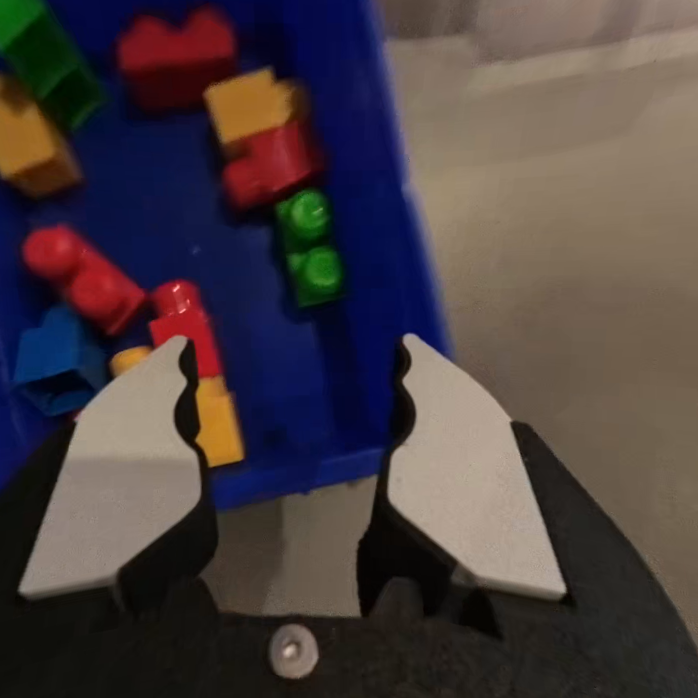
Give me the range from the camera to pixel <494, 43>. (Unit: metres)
Maybe 0.294 metres.
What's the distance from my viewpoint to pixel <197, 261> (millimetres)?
Depth: 250 millimetres.
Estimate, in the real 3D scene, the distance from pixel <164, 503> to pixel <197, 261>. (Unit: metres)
Roughly 0.212 metres in a straight line.
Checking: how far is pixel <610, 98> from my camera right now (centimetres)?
30.9 centimetres from the camera.
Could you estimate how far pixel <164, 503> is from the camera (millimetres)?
About 66 millimetres.
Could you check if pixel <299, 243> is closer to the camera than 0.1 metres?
no
